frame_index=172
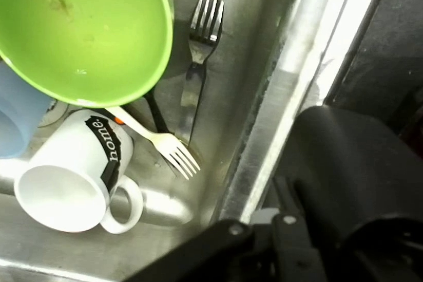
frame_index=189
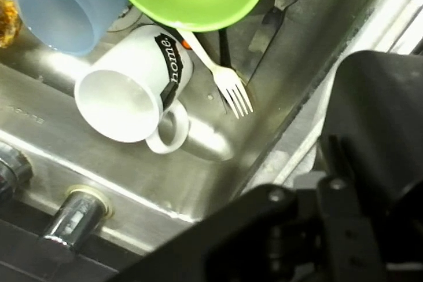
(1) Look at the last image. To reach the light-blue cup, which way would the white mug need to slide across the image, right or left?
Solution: left
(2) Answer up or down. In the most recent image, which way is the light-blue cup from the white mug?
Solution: up
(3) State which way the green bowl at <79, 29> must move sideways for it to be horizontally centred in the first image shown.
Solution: right
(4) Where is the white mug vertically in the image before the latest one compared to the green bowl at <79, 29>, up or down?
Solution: down
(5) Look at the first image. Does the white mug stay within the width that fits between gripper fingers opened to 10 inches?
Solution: yes
